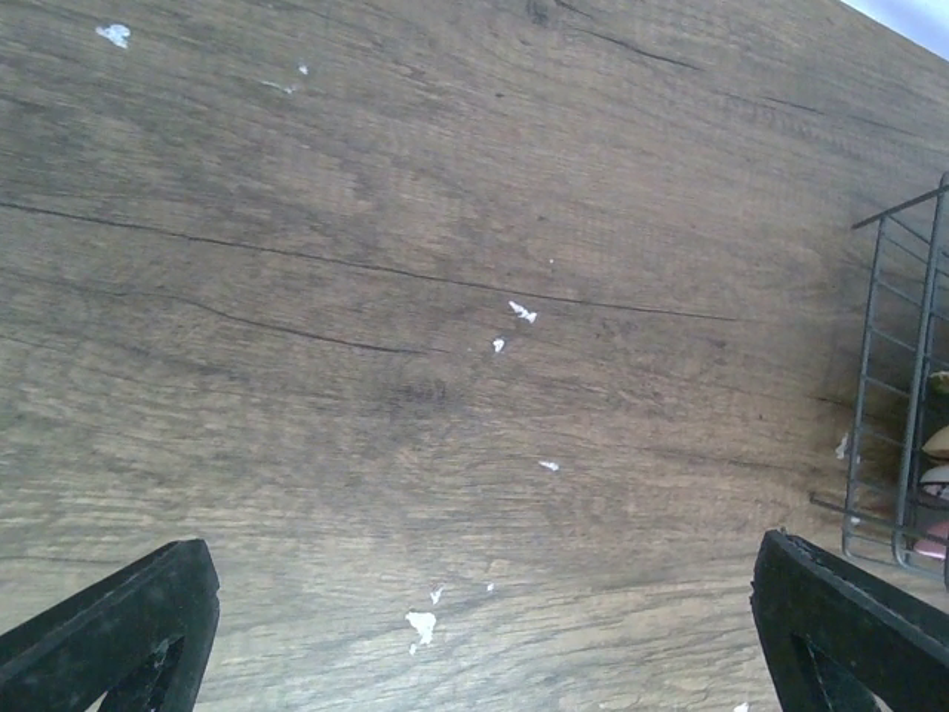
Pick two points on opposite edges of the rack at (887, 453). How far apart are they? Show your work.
True span ≈ 21.9 cm
Edge pixels: (880, 212), (880, 562)
Span in pixels = 562 - 212 = 350 px
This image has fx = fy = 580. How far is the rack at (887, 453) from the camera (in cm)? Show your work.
Distance = focal length * true span / span in pixels = 580 * 21.9 / 350 = 36.3 cm
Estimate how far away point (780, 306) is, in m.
0.34
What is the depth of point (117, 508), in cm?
19.5
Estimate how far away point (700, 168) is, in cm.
31.4
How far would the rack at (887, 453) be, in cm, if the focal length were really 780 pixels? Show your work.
Distance = focal length * true span / span in pixels = 780 * 21.9 / 350 = 48.8 cm
